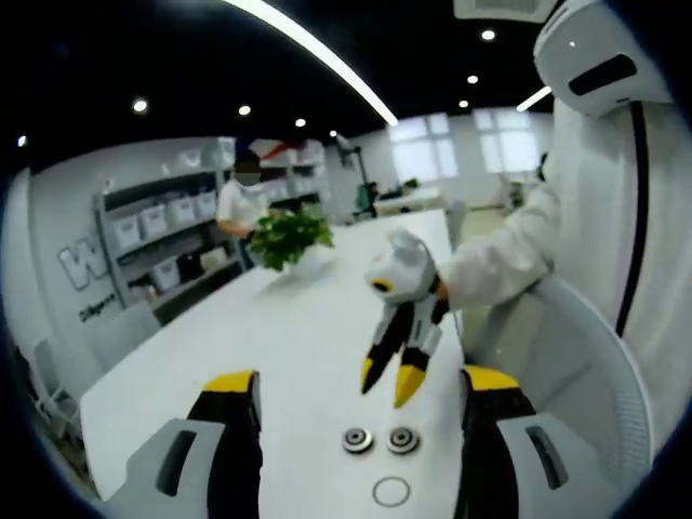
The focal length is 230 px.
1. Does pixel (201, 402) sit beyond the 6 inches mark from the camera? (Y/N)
N
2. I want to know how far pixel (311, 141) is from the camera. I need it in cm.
435.0 centimeters
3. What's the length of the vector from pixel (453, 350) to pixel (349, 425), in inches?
9.1 inches
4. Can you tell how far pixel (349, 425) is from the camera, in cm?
28.8 centimeters
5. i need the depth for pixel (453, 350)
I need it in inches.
15.1 inches
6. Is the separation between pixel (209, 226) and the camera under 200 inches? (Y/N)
Y
